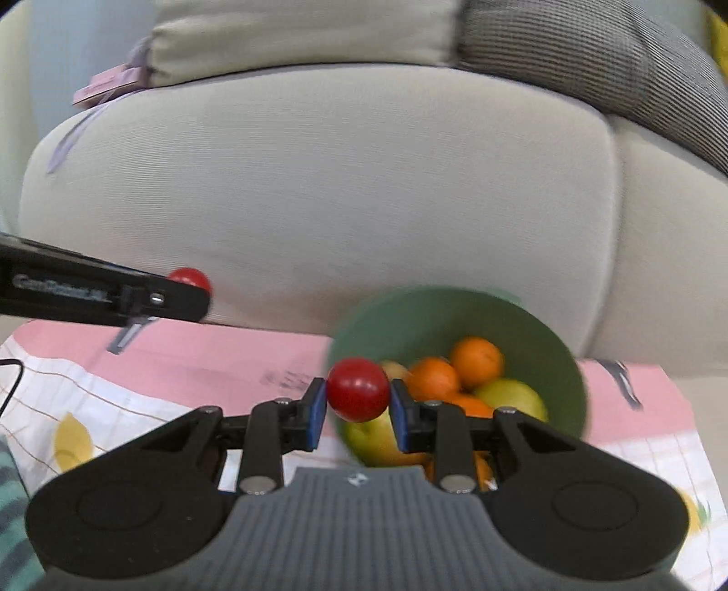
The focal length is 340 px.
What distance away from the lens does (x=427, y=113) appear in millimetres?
277

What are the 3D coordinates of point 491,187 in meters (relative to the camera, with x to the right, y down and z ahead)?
(0.112, -0.112, 0.287)

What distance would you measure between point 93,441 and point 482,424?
1.048ft

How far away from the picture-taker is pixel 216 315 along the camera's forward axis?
36.0 cm

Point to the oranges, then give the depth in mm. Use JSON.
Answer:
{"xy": [477, 362], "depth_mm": 268}

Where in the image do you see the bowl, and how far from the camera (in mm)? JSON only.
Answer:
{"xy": [455, 314], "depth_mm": 291}

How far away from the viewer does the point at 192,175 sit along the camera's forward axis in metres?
0.31

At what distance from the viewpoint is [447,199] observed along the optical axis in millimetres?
294

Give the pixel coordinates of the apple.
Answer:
(512,398)

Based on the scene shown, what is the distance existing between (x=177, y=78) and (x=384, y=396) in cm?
44.8

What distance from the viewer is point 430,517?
0.05 metres

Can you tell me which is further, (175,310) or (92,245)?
(92,245)

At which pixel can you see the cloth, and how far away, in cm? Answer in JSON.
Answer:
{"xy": [205, 359], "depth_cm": 31.5}

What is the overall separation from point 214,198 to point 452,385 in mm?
283

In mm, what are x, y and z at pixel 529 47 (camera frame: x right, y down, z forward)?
(172, -279, 257)

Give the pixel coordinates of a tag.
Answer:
(107,84)

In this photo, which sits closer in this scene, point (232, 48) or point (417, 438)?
point (417, 438)

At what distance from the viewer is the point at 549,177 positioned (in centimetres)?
28.0

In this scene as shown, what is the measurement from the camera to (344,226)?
308 mm

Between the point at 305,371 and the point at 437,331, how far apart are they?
0.404 feet

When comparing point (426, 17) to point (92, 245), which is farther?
point (92, 245)

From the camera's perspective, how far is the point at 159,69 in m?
0.31
